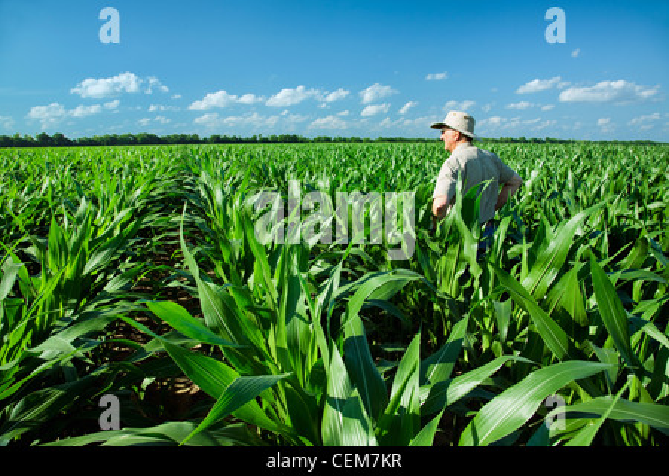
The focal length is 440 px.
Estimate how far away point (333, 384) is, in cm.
145.5
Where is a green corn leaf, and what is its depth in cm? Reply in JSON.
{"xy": [524, 402], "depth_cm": 138.2}
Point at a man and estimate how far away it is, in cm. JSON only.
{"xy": [470, 170], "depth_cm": 322.7}
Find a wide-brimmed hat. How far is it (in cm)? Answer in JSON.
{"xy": [457, 122], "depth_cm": 339.4}
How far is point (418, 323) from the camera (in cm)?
274.1
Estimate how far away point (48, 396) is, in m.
1.724
